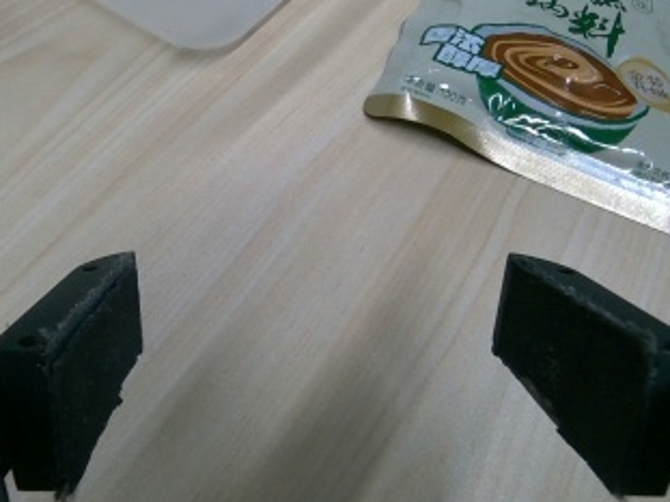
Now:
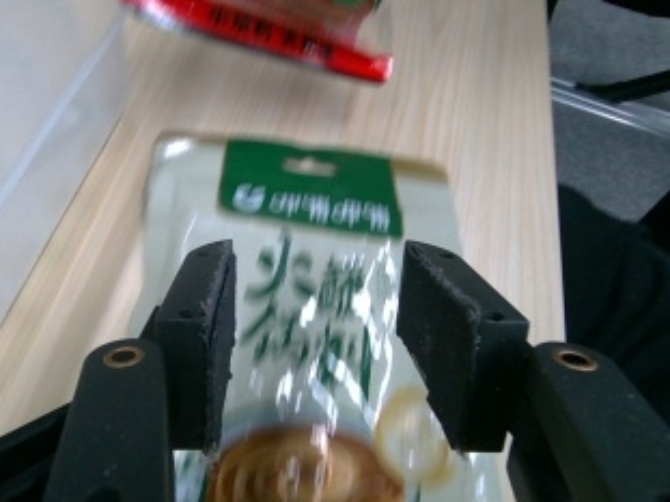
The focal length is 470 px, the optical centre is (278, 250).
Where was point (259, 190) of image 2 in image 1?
out of view
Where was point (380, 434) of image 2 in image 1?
[620, 70]
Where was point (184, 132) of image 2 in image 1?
out of view
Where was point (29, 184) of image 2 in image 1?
out of view
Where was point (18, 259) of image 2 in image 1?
out of view
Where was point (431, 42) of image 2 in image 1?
out of view
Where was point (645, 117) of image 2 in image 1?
out of view
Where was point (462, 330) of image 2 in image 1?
on the gripper
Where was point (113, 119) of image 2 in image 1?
out of view
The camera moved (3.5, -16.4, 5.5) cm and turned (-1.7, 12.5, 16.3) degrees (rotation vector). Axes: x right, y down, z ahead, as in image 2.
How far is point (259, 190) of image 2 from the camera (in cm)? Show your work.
In image 1: out of view, so can't triangulate
Estimated depth ≈ 18.5 cm
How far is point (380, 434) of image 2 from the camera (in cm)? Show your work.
In image 1: (620, 70)
Lens distortion: small
Corrected for the turn = (620, 70) rotated by (1.7, -12.5, -16.3) degrees = (430, 7)
Parallax in y = 7 - 434 = -427 px
Pixels from centre = 7 - 250 = -243 px
Depth = (focal length * move down - pixels from centre * move ahead) / parallax = (470 * (-16.4) - (-243) * 5.5) / (-427) = (-7708 - (-1336.5)) / (-427) = -6371.5 / (-427) = 14.9 cm
